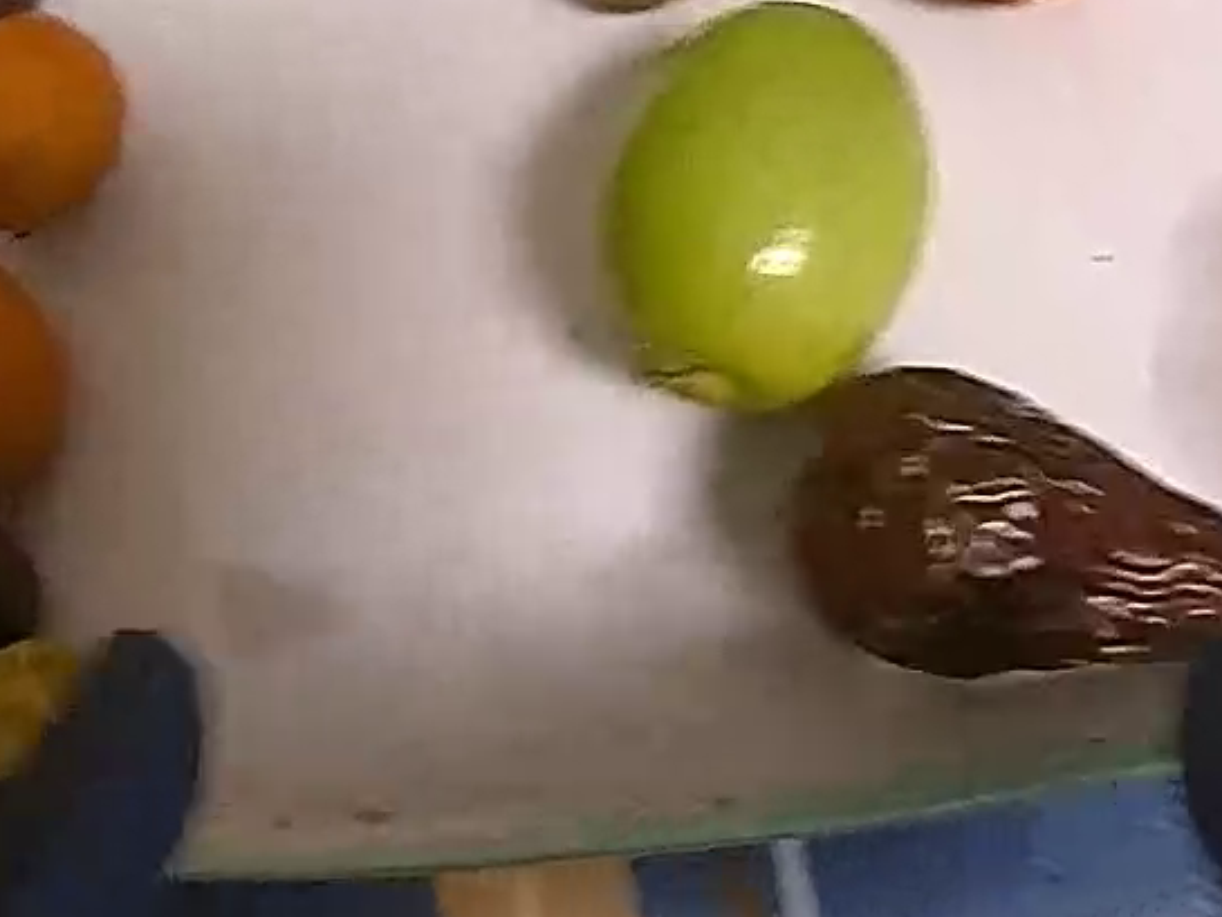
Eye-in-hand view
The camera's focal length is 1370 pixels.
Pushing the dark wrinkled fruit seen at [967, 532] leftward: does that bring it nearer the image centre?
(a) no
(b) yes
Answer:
(b)
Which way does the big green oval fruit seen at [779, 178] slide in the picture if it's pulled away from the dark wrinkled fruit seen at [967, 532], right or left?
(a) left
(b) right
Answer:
(a)
